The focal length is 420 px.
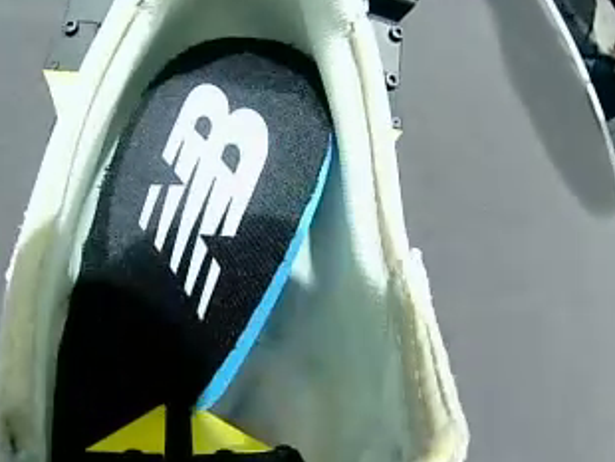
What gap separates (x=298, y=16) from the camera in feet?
0.327

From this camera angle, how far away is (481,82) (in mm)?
258

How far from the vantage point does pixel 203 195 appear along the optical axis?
0.101m

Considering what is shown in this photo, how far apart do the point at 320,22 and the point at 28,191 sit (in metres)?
0.131

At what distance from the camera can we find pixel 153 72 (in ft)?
0.334

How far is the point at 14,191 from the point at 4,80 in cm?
6.1

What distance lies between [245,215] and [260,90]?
3.5 cm

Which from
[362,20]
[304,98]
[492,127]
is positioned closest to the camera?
[362,20]

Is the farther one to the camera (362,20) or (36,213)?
(362,20)

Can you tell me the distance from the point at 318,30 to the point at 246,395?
12.6 cm

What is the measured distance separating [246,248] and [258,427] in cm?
8.4

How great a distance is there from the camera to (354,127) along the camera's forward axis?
3.62 inches

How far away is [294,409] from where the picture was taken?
0.497 feet

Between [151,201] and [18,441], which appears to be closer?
[18,441]

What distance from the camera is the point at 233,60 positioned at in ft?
0.362

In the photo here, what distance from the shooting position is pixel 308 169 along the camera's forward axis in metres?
0.108

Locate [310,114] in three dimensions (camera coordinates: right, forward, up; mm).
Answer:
(2, 111, 31)

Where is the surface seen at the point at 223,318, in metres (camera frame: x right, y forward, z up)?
(-0.020, 0.098, -0.021)

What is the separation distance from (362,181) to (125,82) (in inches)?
2.25

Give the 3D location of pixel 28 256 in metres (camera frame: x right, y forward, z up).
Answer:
(-0.049, 0.063, -0.004)

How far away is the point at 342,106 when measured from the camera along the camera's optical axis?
0.094 metres

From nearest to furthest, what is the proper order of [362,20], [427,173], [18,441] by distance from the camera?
[18,441] < [362,20] < [427,173]

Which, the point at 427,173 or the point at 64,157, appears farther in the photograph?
the point at 427,173
